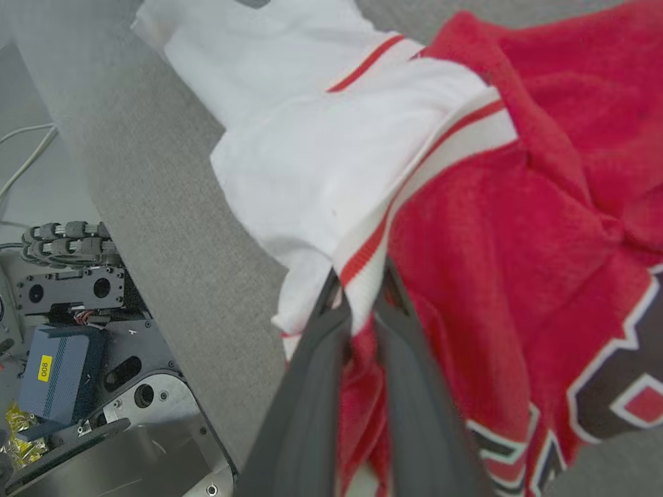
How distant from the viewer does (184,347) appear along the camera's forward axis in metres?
0.173

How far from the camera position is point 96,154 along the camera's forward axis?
0.199 meters

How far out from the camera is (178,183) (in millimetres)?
181

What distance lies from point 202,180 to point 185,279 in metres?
0.051

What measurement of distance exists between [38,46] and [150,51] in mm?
94

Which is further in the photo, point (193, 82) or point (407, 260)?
point (193, 82)

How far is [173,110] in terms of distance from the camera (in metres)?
0.186

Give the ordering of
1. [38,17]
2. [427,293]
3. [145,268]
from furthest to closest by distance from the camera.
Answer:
[38,17]
[145,268]
[427,293]

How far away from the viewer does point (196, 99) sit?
0.183 metres

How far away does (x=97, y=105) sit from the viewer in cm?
20.1

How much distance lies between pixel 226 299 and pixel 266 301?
0.020 metres

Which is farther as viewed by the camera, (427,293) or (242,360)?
(242,360)

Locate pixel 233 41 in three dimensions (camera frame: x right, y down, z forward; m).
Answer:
(-0.051, -0.108, 0.176)

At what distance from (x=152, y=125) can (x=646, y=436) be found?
27.2 centimetres

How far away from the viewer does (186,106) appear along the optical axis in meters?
0.184

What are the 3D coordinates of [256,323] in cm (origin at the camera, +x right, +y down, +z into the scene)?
(-3.5, 3.5, 16.3)

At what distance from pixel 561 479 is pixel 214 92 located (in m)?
0.235

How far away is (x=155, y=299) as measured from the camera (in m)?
0.180

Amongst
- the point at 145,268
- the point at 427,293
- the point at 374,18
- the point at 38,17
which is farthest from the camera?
the point at 38,17

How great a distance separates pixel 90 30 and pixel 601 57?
0.281 meters

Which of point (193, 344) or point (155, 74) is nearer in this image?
point (193, 344)

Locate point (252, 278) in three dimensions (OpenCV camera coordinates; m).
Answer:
(-0.038, 0.014, 0.165)

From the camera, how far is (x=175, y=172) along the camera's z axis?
183 mm
